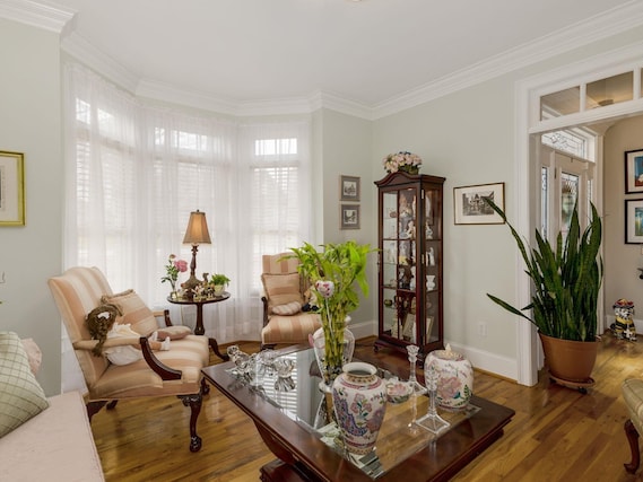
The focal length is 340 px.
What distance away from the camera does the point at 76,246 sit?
2638mm

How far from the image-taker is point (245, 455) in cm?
198

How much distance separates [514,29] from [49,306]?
13.0 ft

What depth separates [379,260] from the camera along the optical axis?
12.4 feet

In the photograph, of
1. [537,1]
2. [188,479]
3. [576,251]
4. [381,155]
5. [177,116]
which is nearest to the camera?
[188,479]

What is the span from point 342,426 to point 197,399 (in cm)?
120

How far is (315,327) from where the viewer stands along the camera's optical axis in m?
3.18

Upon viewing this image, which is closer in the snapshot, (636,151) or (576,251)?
(576,251)

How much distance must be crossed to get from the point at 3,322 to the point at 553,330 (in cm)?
398

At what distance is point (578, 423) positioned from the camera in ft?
7.70

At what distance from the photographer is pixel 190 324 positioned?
3.62 metres

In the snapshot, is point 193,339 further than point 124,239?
No

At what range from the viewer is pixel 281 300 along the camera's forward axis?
11.6 ft

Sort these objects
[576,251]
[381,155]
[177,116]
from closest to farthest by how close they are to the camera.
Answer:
[576,251], [177,116], [381,155]

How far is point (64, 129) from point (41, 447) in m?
2.32

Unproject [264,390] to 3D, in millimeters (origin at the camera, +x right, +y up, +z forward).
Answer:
(-287, -755, 1712)

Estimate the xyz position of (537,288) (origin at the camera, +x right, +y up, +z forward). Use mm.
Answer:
(1725, -380, 2802)

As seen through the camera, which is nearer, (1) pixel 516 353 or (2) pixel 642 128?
(1) pixel 516 353

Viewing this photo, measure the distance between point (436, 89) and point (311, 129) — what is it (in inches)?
55.0

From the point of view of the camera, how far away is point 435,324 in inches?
140

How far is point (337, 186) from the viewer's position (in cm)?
400

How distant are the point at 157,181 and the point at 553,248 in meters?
4.05

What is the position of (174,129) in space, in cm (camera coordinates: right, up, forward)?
(-154, 117, 351)
